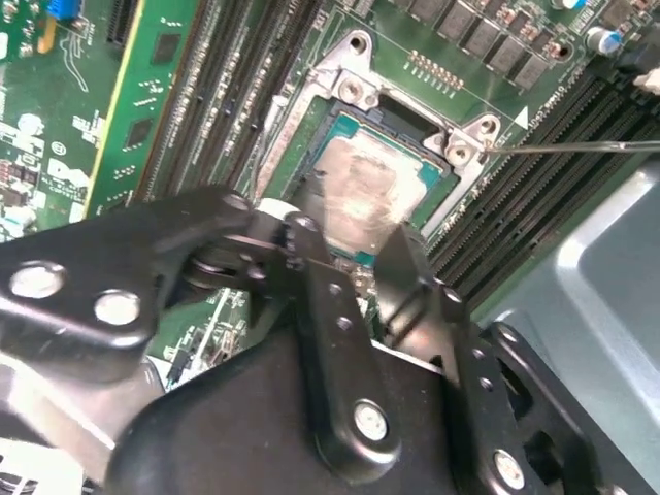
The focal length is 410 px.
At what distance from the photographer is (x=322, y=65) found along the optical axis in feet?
0.453

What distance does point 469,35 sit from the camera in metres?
0.130

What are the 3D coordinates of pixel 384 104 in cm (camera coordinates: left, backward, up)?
(-2.0, -14.4, 5.0)

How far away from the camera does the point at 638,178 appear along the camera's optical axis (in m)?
0.161

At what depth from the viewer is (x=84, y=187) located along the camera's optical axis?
0.548ft

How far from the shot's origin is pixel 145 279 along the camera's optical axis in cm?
7.0

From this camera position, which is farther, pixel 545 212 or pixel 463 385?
pixel 545 212

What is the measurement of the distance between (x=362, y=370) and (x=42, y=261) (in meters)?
0.054

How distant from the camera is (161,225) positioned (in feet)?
0.277

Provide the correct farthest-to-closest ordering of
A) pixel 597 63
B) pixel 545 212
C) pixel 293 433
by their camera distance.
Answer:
pixel 545 212 → pixel 597 63 → pixel 293 433

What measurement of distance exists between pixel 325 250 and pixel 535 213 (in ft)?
0.351

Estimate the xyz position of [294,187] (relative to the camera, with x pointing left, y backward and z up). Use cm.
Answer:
(1.3, -16.3, 2.3)

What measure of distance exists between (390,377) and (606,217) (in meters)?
0.139

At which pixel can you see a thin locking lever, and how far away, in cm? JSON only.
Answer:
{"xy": [578, 147], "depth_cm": 11.4}

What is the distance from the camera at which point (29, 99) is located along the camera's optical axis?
14.7cm

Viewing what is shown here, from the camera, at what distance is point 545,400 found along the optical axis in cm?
9.7

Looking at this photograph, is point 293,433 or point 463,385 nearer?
point 293,433

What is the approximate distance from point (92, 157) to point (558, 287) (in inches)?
7.81
